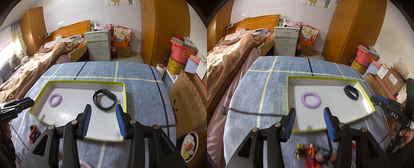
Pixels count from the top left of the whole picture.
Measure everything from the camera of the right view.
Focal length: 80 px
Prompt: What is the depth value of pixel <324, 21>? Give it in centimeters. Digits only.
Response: 118

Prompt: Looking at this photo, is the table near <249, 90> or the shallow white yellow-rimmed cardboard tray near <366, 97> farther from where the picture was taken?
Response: shallow white yellow-rimmed cardboard tray

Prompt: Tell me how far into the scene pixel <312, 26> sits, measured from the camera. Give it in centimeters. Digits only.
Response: 126

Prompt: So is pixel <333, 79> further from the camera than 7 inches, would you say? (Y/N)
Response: Y.

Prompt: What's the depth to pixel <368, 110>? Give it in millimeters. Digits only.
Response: 228

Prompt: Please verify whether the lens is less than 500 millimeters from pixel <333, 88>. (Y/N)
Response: Y.

